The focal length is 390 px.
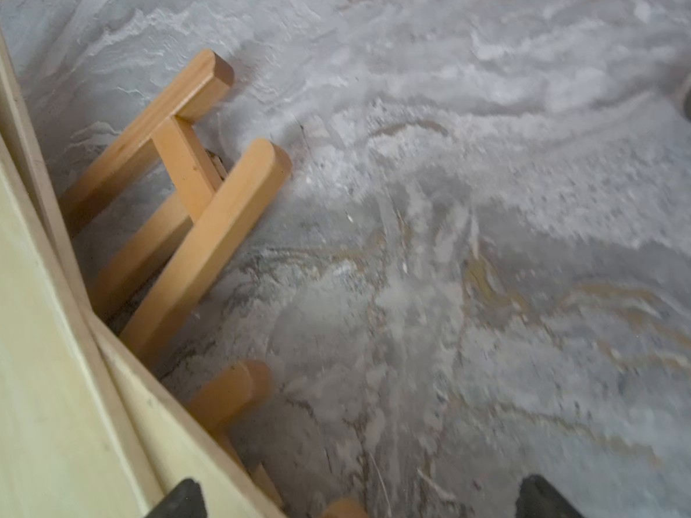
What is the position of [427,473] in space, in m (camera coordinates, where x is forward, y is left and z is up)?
(0.162, -0.035, -0.086)

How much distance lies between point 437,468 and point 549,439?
1.84 inches

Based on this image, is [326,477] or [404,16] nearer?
[326,477]

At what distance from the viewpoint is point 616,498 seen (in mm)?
133

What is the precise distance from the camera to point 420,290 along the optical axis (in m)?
0.18

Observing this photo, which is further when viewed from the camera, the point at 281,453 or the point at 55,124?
the point at 55,124

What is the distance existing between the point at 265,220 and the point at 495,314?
5.16 inches

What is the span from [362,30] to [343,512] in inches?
8.59

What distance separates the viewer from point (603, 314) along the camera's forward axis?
0.478ft

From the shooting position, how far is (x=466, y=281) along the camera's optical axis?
6.69 inches

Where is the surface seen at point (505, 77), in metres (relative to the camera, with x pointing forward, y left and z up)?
(0.179, -0.074, 0.077)

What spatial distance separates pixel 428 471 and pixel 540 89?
16.3cm

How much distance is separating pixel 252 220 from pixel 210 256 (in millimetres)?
26

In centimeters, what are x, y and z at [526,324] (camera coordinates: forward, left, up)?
(15.7, -7.5, -2.5)

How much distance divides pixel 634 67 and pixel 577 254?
76mm

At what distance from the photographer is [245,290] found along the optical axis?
220 mm

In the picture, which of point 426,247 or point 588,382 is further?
point 426,247

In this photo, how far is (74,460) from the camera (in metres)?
0.15

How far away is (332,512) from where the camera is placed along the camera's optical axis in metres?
0.15

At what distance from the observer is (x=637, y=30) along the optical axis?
160 millimetres

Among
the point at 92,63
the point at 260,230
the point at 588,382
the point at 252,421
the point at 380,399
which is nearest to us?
the point at 588,382

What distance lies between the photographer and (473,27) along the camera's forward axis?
19.0 cm

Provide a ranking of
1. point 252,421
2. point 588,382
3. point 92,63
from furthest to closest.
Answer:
point 92,63 → point 252,421 → point 588,382
